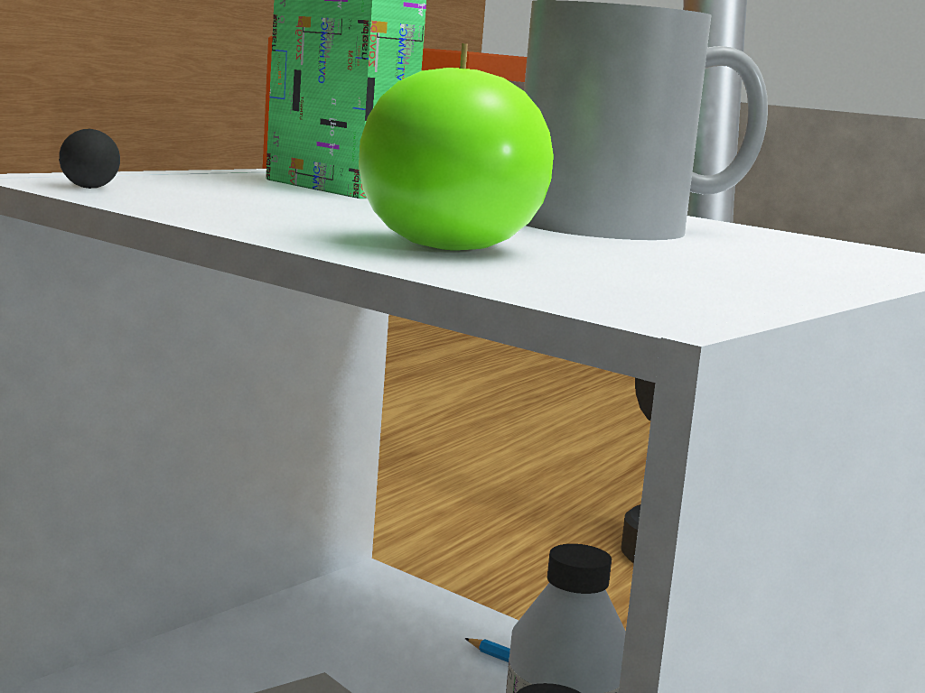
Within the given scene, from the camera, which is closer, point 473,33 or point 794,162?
point 794,162

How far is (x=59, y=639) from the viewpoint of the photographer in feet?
2.42

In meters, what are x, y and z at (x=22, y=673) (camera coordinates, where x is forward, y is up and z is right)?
(0.724, -0.188, -0.253)

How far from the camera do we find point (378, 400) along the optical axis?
916mm

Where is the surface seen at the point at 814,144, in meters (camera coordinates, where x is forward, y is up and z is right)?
(2.023, 0.324, 0.564)

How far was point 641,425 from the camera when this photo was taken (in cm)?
141.5

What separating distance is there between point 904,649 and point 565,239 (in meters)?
0.26

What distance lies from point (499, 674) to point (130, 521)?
24.6 centimetres

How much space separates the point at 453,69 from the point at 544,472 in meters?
0.75

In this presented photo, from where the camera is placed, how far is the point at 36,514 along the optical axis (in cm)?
70.9

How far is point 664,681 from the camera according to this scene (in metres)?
0.41

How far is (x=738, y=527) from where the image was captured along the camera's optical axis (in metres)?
0.43

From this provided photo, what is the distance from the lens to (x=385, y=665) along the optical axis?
2.571ft

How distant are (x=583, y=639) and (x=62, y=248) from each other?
34.8 cm

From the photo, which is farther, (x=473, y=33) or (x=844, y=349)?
(x=473, y=33)

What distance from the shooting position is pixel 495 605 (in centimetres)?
91.8

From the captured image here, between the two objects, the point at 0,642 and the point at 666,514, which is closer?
the point at 666,514
